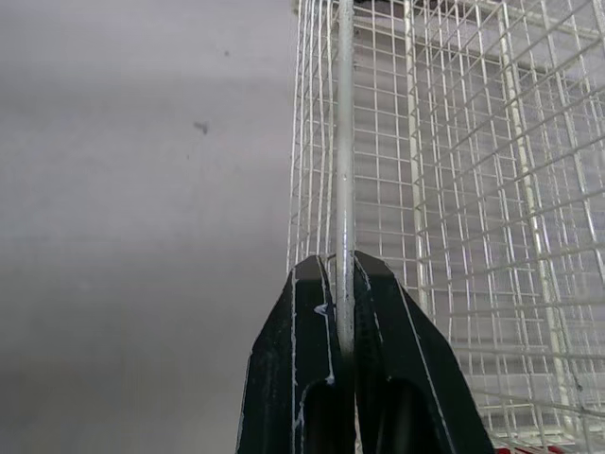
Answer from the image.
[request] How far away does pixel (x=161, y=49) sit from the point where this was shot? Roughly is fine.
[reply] Looks like 186 millimetres.
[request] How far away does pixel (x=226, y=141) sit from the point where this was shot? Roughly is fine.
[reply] Looks like 183 millimetres.
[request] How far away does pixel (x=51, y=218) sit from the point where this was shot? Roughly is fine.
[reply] Looks like 156 millimetres.
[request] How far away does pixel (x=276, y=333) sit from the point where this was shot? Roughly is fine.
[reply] Looks like 65 millimetres.
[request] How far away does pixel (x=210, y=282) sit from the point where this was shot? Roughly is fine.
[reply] Looks like 165 millimetres.
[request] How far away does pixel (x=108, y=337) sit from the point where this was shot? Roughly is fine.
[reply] Looks like 150 millimetres.
